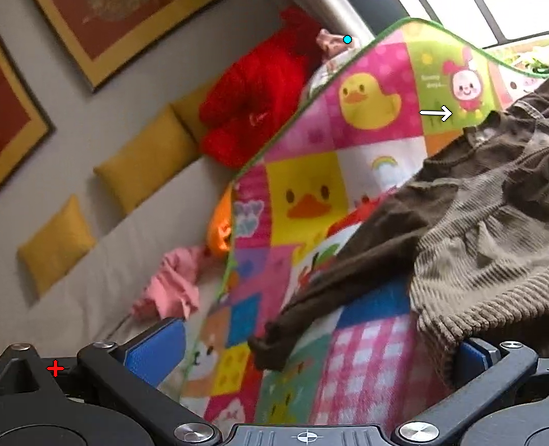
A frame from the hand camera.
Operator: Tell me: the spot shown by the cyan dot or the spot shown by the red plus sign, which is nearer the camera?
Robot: The spot shown by the red plus sign.
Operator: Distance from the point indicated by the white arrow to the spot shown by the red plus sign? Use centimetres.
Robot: 77.8 centimetres.
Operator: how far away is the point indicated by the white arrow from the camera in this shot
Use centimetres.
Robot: 69.4 centimetres.
